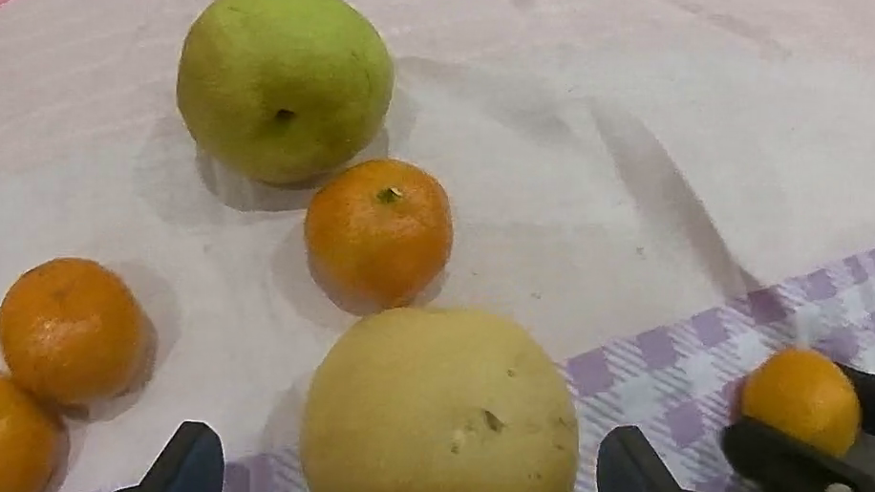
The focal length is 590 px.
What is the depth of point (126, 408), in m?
0.15
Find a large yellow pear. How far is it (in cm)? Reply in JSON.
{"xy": [439, 443], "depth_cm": 10.6}
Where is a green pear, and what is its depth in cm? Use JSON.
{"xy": [286, 76], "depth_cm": 14.4}
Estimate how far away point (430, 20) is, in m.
0.24
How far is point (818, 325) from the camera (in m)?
0.19
